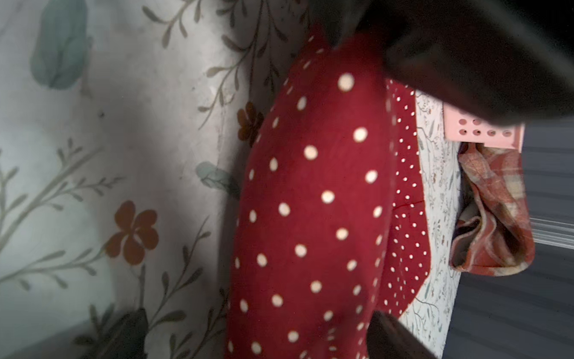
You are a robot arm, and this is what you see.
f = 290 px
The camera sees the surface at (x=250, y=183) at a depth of 0.089 meters.
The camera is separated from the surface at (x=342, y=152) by 0.074 meters.
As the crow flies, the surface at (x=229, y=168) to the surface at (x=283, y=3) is 0.082 meters.
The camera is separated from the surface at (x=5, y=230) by 0.066 meters.
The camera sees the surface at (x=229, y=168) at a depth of 0.121 meters.
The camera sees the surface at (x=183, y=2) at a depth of 0.098 meters.
